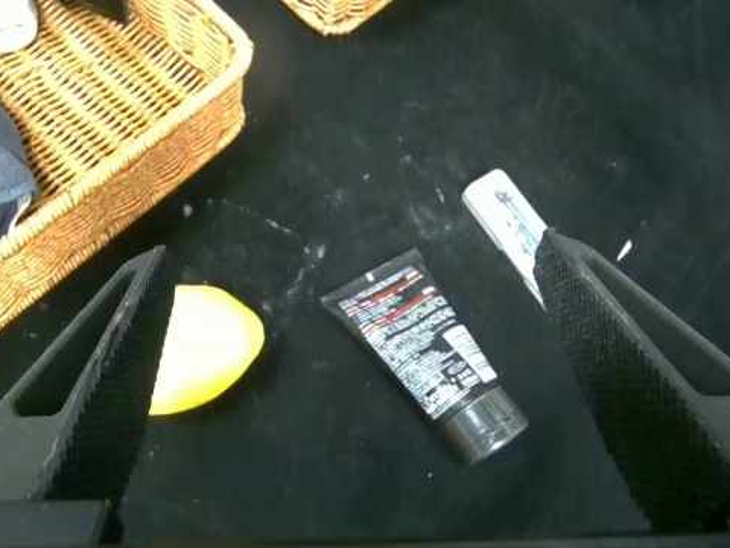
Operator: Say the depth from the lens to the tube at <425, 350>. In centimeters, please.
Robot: Approximately 29.0 cm.
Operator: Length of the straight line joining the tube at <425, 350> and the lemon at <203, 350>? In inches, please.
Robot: Somewhere around 5.0 in.
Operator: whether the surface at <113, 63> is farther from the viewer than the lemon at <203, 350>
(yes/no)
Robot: Yes
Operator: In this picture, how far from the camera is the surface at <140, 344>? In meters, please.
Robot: 0.097 m, roughly.
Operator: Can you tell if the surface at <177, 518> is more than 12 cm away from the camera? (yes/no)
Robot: Yes
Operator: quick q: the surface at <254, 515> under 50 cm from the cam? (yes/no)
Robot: Yes
